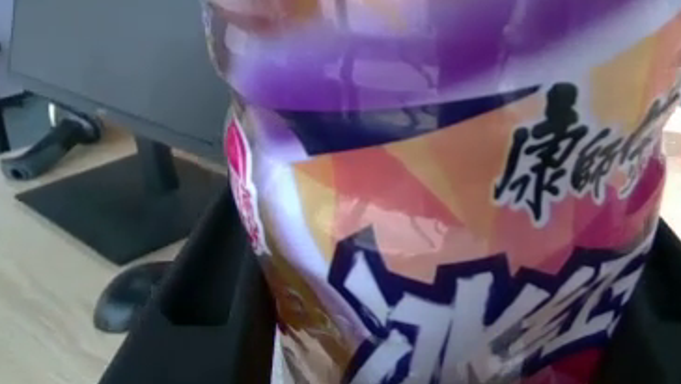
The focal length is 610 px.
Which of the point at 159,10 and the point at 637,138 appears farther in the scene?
the point at 159,10

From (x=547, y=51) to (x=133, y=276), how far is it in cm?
51.0

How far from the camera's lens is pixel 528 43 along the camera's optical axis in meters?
0.056

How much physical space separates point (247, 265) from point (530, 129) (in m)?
0.047

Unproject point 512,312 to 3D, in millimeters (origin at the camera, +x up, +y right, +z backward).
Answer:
(-14, 21, -73)

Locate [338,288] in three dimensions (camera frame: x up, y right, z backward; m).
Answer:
(-0.012, 0.000, -0.075)

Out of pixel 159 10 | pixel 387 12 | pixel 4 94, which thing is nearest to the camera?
pixel 387 12

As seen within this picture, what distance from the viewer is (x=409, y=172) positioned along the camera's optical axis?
64 mm

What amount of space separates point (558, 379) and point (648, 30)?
4.8 centimetres

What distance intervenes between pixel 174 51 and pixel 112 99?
11.7 centimetres

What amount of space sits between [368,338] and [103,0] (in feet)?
2.106

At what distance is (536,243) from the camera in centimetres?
6.8

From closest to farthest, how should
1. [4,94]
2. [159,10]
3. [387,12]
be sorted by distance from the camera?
1. [387,12]
2. [159,10]
3. [4,94]

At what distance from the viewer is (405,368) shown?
7.8 centimetres

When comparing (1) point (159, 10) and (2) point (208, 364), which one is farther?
(1) point (159, 10)

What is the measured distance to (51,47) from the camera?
28.09 inches

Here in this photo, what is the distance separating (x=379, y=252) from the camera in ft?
0.229

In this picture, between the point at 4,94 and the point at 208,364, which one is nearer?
the point at 208,364

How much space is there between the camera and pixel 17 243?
2.066 ft

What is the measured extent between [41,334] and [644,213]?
0.520 m

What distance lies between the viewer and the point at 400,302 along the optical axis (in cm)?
7.2

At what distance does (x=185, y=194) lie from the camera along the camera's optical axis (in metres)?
0.702

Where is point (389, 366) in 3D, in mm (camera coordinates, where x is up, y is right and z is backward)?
(-22, 6, -78)
